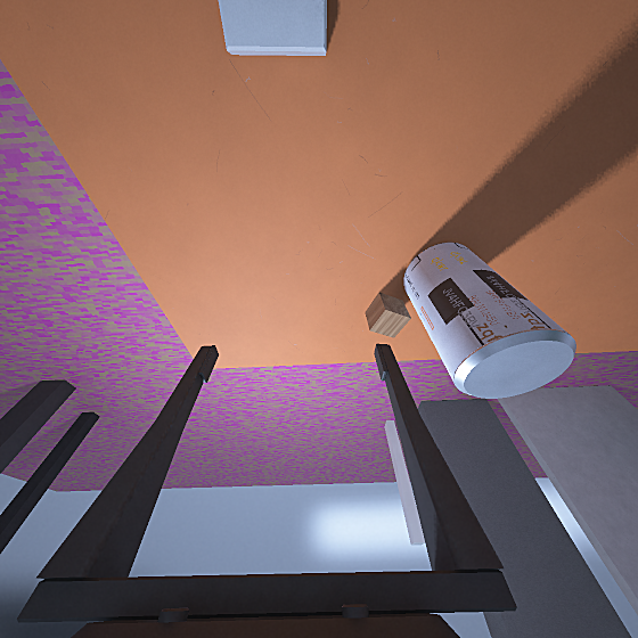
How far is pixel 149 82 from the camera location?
142mm

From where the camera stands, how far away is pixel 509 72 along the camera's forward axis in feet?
0.46

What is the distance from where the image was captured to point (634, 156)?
0.17 meters

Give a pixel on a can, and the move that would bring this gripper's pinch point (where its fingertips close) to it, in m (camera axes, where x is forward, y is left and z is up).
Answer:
(484, 325), offset (0.019, -0.109, 0.011)

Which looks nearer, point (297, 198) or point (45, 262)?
point (297, 198)

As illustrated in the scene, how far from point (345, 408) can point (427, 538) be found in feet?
7.01

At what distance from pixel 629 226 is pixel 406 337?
21.5 centimetres

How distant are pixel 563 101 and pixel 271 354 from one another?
0.34 metres

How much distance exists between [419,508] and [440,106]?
8.60 inches

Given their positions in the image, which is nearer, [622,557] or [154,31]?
[154,31]

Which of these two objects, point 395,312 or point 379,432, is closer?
point 395,312

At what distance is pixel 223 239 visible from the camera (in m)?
0.21

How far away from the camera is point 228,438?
244.8 centimetres

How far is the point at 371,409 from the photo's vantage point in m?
2.08

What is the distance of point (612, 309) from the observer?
266mm

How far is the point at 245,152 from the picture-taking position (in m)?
0.17

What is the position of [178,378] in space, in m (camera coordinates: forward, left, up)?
(1.736, 1.064, -0.452)

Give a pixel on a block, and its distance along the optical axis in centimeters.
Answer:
(386, 315), 22.8 centimeters

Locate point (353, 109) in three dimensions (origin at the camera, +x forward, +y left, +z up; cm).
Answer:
(15.1, -2.3, 13.8)
